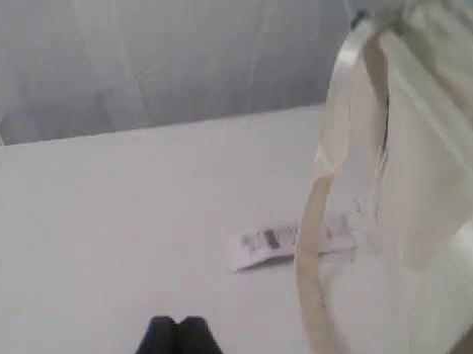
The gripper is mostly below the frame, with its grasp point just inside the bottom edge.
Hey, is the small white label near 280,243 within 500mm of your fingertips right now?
Yep.

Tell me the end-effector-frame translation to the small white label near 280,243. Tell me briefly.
It's 3.6in to the right, 3.7in down and 11.4in forward.

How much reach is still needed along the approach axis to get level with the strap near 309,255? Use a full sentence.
The axial distance from the jaws to the strap near 309,255 is 10.7in.

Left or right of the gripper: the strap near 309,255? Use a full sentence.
To bring the tool in line with the strap near 309,255, nudge it right.

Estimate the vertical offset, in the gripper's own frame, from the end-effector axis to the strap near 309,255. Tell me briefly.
You'd move 3.8in down.

